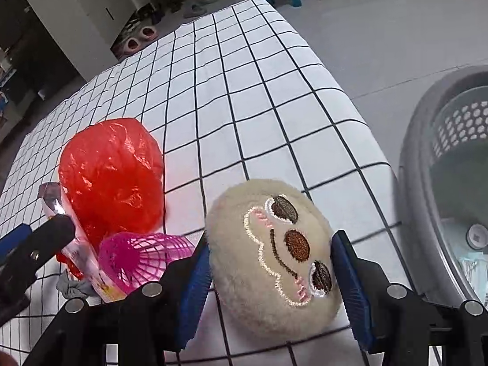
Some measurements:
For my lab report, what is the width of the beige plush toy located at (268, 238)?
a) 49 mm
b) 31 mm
a
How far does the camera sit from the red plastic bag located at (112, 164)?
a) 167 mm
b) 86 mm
a
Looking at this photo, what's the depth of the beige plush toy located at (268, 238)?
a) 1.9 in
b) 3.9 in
b
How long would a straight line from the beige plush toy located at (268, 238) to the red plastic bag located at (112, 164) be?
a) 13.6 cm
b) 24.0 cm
a
